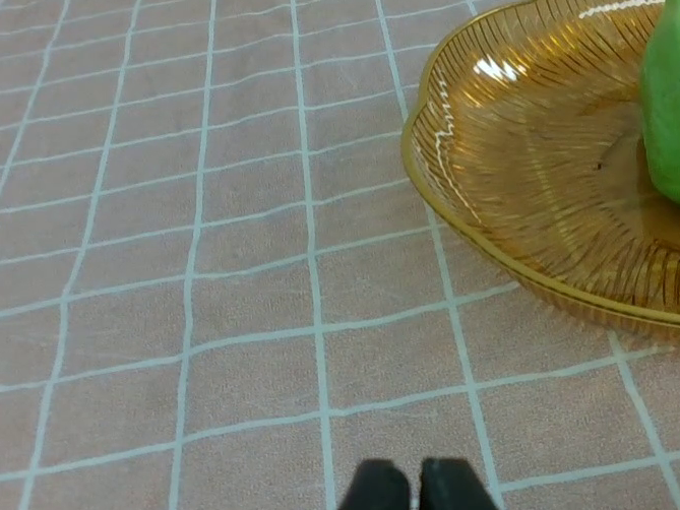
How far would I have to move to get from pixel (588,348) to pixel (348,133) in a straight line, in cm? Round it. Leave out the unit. 17
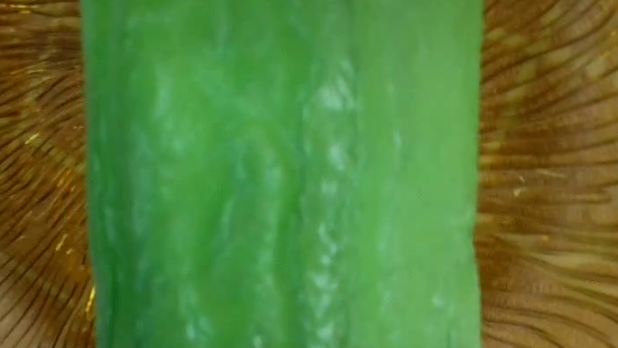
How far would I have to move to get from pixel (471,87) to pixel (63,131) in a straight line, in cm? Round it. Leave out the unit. 20
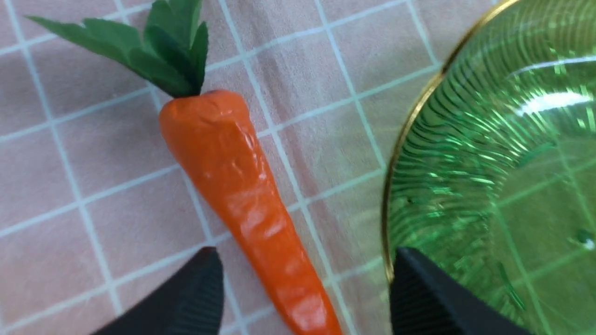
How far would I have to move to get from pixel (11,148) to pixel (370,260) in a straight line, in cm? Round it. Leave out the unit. 18
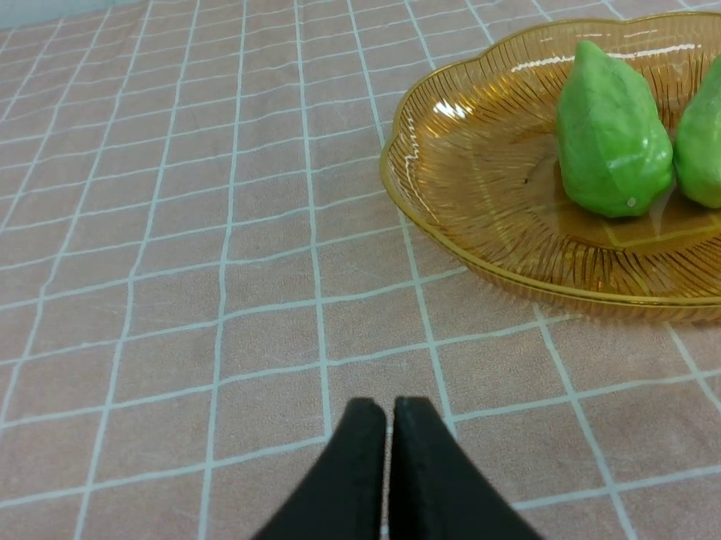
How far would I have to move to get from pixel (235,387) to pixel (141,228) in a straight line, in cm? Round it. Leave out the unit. 14
